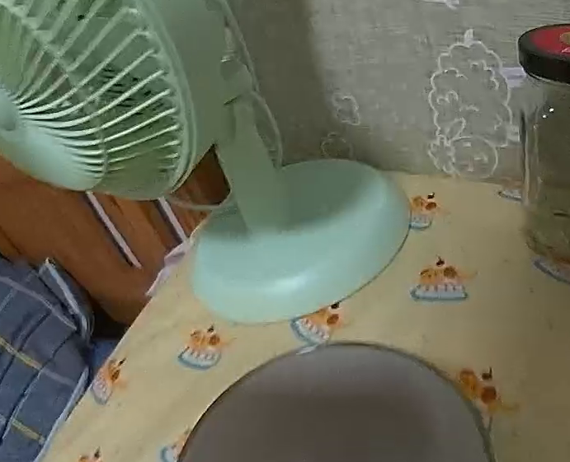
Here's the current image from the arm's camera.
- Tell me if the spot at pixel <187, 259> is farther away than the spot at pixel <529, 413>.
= Yes.
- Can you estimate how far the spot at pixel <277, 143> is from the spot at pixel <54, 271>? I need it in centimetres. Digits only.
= 69.7
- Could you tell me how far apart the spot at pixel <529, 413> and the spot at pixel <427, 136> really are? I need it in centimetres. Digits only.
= 24.4
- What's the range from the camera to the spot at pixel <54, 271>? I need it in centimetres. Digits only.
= 90.0
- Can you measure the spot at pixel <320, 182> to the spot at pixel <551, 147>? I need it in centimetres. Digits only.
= 19.6
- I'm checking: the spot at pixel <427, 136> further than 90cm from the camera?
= No.
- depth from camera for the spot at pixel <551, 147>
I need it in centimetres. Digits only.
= 24.0
